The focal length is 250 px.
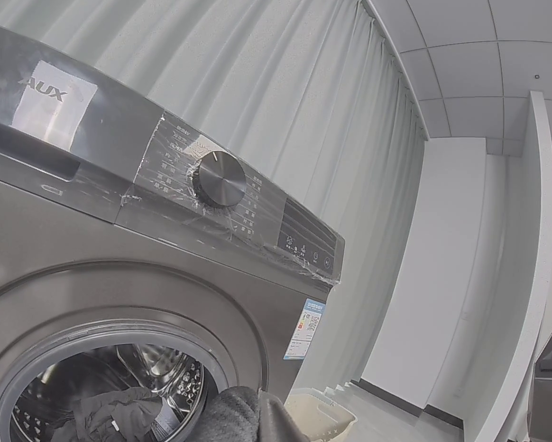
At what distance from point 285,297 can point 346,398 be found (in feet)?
6.637

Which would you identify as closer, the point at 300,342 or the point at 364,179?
the point at 300,342

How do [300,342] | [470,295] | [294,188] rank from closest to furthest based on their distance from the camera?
[300,342], [294,188], [470,295]

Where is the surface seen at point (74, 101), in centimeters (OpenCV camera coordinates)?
(-16.5, -11.0, 16.1)

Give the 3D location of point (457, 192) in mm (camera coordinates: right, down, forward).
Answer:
(1907, -359, 2312)

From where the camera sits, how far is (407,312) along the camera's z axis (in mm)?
2129

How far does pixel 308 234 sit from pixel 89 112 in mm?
322

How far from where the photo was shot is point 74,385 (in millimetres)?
379

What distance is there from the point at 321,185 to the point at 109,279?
119.9 cm

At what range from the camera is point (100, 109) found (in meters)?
0.178

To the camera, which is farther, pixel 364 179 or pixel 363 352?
pixel 363 352

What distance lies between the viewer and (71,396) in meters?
0.367

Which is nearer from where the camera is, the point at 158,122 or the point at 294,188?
the point at 158,122

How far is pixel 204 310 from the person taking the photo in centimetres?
27.3

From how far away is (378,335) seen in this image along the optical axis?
2.181m

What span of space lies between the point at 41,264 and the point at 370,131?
1.878 m

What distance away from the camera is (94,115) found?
0.174 m

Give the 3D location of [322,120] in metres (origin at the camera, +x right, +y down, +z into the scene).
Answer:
(0.249, -0.535, 1.291)

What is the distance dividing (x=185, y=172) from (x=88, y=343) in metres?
0.198

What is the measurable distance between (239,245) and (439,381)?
2679mm

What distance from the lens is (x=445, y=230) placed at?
2240 millimetres

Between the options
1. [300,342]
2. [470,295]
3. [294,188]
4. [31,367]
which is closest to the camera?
[31,367]

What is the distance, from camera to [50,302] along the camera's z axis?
15.8 centimetres
